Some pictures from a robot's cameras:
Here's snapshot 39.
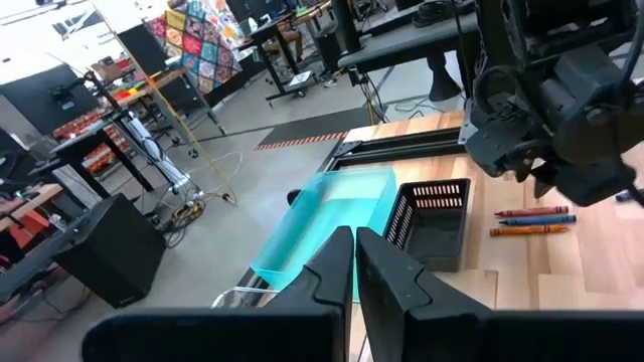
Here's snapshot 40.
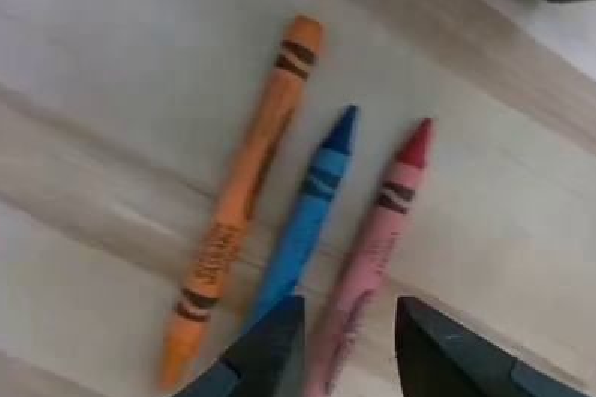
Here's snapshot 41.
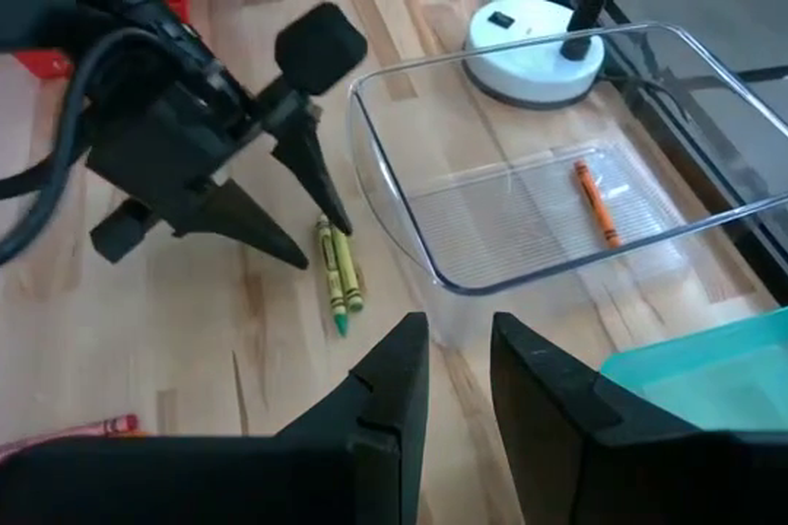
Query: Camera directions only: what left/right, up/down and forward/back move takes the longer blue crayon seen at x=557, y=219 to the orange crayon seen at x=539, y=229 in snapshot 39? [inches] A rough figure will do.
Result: 1 inch left, 1 inch down, 0 inches back
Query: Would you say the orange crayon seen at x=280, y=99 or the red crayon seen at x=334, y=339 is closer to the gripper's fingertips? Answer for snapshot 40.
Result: The red crayon
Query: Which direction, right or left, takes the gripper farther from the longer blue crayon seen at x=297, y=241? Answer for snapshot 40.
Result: Right
